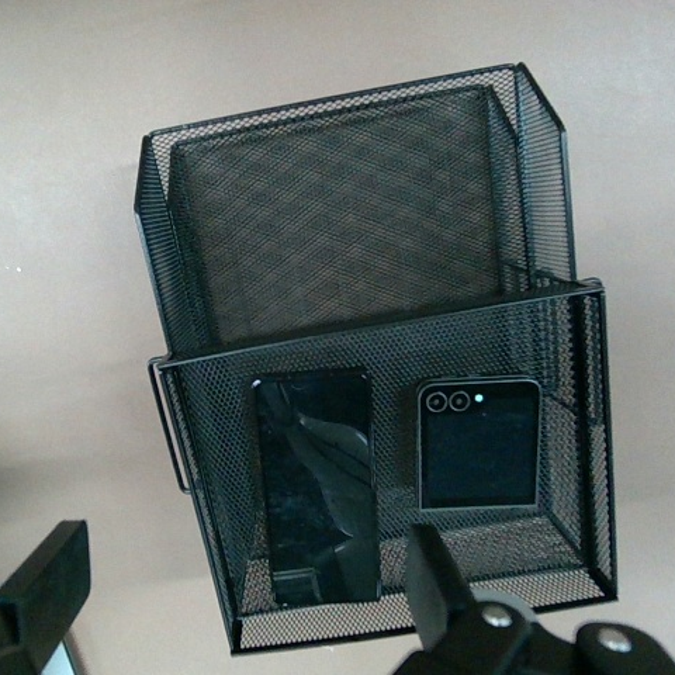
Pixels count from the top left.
How far is the phone at (315,425) from the end of the gripper fingers in centimetres? Just the number.
16.1
